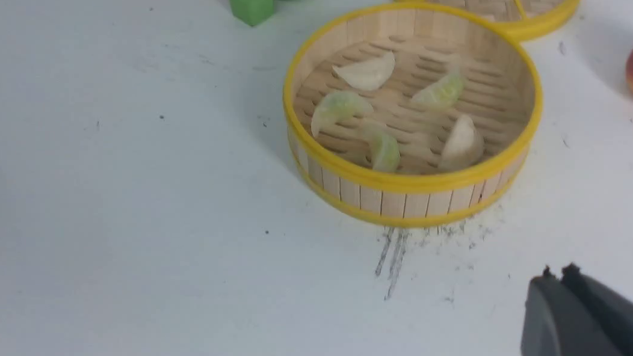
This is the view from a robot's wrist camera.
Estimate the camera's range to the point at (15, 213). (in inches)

It's 19.7 inches away.

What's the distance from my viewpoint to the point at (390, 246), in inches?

Roughly 17.7 inches from the viewpoint.

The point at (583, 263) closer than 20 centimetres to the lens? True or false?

false

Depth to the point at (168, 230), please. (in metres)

The depth is 0.476 metres.

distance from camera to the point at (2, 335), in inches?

16.9 inches, roughly.

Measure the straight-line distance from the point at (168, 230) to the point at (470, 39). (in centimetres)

33.3 centimetres or so.

